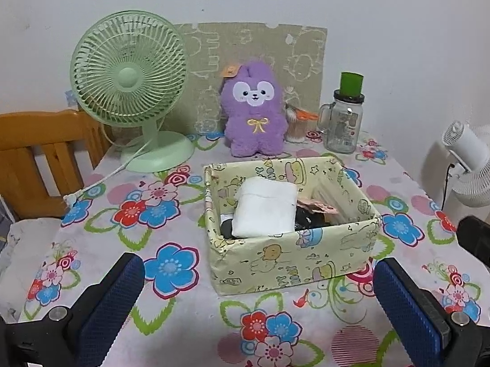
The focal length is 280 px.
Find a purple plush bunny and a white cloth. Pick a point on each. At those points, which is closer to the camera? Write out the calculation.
Purple plush bunny: at (252, 97), depth ≈ 57.6 cm
White cloth: at (265, 210), depth ≈ 31.8 cm
Comparison: 31.8 < 57.6
Answer: white cloth
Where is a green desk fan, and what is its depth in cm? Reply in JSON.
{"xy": [127, 69], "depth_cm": 38.3}
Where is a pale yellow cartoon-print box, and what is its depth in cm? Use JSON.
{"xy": [267, 262], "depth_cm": 28.2}
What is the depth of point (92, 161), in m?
0.654
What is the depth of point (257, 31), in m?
0.587
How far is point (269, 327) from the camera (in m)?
0.278
